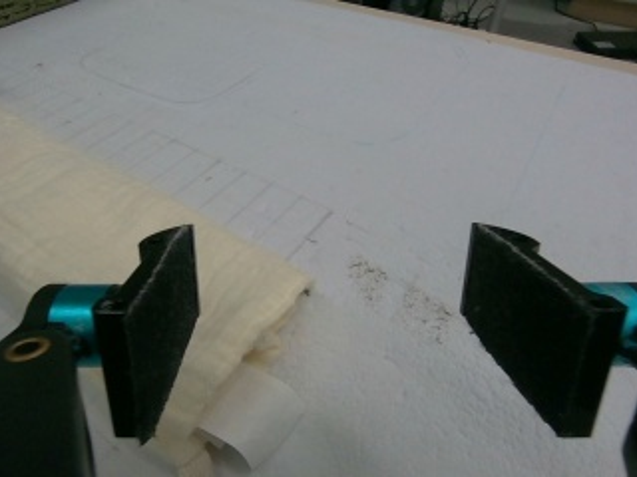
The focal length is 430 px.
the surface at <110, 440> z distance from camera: 14.4 centimeters
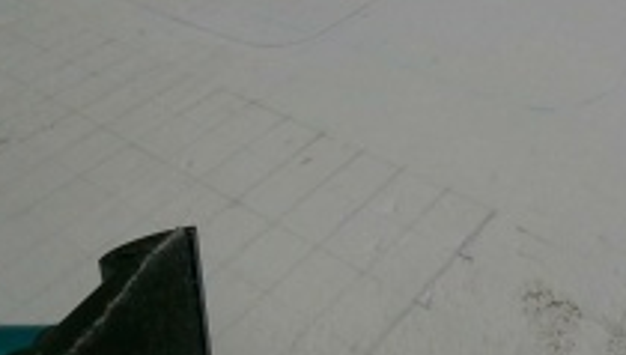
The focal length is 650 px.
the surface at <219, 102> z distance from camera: 28.6 centimeters
